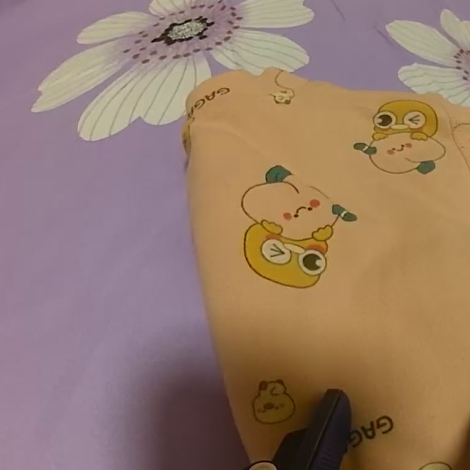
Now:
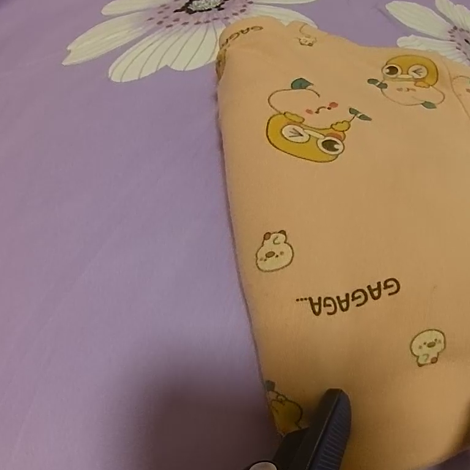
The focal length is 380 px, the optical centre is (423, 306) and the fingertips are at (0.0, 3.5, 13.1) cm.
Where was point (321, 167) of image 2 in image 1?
[304, 293]
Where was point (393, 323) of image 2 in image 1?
[393, 461]
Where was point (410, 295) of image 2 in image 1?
[406, 429]
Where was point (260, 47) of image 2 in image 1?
[229, 118]
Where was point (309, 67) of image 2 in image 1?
[287, 135]
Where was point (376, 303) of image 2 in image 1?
[371, 441]
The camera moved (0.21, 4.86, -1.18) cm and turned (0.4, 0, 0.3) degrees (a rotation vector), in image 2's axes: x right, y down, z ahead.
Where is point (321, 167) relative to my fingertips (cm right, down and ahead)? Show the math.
Match in image 1: (304, 293)
Lens distortion: too large to triangulate
Depth ~ 13.2 cm
Right of the camera ~ -3.8 cm
Down from the camera ~ -5.2 cm
Offset = (right, down, depth) - fingertips = (-3.8, -5.2, 13.2) - (0.0, 3.5, 13.1) = (-3.8, -8.7, 0.1) cm
Would the fingertips close on that exact spot? no
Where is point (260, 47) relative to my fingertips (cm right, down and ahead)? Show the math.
Match in image 1: (229, 118)
Lens distortion: too large to triangulate
Depth ~ 14.4 cm
Right of the camera ~ -8.2 cm
Down from the camera ~ -12.9 cm
Offset = (right, down, depth) - fingertips = (-8.2, -12.9, 14.4) - (0.0, 3.5, 13.1) = (-8.2, -16.4, 1.3) cm
Would the fingertips close on that exact spot? no
